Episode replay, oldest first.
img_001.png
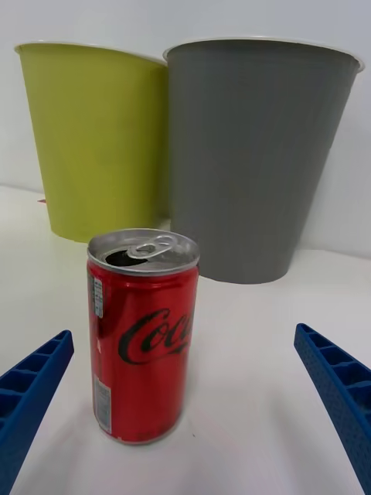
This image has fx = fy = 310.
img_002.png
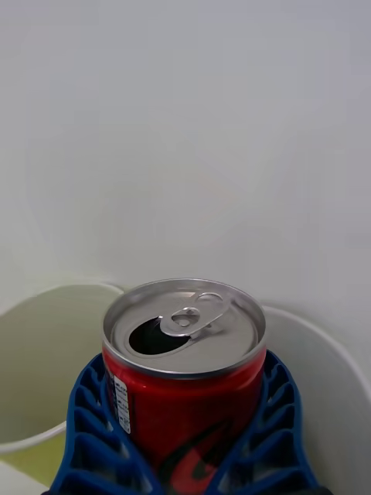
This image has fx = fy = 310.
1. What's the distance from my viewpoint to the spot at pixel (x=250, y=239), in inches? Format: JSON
{"result_in": 10.9}
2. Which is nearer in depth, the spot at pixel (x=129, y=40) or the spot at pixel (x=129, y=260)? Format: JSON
{"result": "spot at pixel (x=129, y=40)"}
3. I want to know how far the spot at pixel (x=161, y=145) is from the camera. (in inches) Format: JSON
{"result_in": 10.4}
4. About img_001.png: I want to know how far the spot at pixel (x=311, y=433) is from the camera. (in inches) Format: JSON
{"result_in": 6.9}
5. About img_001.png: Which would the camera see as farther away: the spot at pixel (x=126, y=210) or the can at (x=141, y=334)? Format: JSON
{"result": "spot at pixel (x=126, y=210)"}
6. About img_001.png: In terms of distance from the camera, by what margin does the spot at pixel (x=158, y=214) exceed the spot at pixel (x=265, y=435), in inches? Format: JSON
{"result_in": 12.7}
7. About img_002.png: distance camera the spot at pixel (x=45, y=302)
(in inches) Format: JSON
{"result_in": 14.8}
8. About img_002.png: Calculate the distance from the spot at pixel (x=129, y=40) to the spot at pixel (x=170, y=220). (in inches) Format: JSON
{"result_in": 6.0}
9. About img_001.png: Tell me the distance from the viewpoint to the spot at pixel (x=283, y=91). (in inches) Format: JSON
{"result_in": 9.9}
